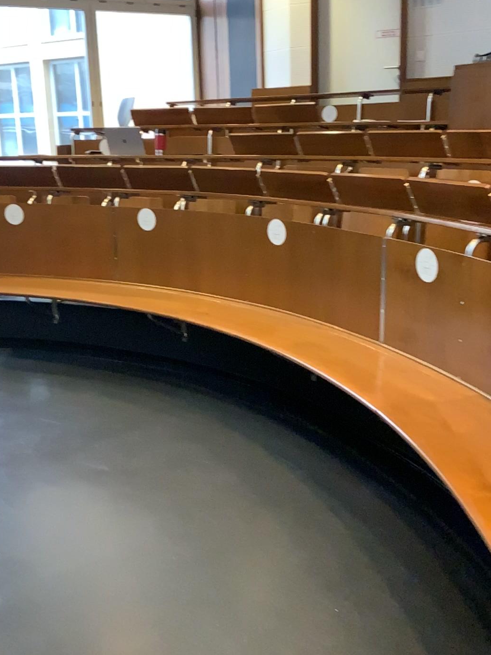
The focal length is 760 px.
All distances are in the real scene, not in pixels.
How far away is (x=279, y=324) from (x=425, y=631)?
180cm

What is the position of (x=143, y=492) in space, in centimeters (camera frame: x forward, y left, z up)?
(325, 43, -69)

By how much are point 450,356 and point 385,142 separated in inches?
81.3

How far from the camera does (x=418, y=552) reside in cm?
275

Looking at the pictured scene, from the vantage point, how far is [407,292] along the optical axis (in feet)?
11.0

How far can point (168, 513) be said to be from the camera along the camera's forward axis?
3.08 meters

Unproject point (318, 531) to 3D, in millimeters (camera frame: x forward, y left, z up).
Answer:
(2917, -274, -764)

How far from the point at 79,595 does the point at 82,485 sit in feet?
2.61

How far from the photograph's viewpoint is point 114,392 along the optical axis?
441cm

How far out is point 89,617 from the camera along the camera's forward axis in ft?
8.08

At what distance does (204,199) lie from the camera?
4517 mm

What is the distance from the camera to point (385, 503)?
122 inches

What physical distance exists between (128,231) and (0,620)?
2.88m

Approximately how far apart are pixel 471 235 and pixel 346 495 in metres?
1.17

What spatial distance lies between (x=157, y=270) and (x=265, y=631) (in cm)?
281

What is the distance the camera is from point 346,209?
3715mm

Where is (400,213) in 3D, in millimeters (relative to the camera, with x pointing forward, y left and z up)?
(3377, -694, 510)

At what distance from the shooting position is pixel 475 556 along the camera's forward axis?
8.83 feet
